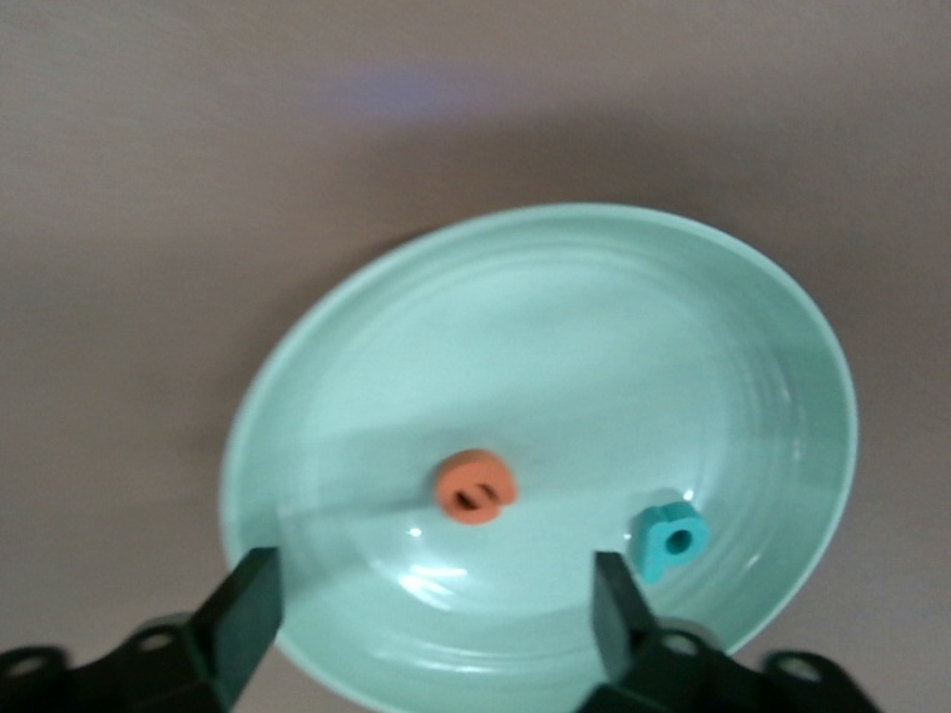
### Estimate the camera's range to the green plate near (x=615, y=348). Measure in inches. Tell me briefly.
Approximately 7.2in.

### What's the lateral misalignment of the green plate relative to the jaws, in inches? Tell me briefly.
2.1in right, roughly.

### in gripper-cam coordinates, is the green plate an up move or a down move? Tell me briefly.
I'd say up.

